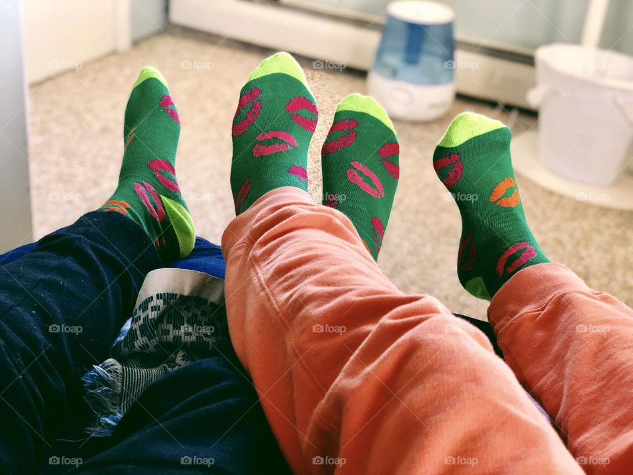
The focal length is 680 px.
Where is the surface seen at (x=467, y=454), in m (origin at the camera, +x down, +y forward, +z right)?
(0.13, 0.39, 0.09)

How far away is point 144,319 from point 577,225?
1166mm

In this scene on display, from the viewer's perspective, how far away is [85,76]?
185 cm

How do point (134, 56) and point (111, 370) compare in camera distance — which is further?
point (134, 56)

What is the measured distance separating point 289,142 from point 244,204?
130 millimetres

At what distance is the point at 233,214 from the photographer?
1.42 m

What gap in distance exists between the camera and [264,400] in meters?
0.51

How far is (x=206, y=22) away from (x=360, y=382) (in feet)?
6.38

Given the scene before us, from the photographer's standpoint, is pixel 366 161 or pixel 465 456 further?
pixel 366 161

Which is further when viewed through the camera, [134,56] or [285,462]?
[134,56]

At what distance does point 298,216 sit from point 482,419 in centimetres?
27

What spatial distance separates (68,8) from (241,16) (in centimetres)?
54

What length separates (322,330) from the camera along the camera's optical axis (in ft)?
1.60

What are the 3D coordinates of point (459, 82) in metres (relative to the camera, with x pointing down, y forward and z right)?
(-0.46, 2.01, 0.43)

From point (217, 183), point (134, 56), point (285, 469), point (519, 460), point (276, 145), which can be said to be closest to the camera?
point (519, 460)

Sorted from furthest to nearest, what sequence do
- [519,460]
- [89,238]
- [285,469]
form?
[89,238]
[285,469]
[519,460]

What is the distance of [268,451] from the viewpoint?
507mm

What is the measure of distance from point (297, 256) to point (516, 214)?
418 mm

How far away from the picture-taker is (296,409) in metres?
0.48

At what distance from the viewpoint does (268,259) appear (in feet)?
1.89

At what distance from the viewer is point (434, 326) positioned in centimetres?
44

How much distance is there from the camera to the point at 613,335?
57 cm

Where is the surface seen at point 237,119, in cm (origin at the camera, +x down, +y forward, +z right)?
(-16, 92, -11)
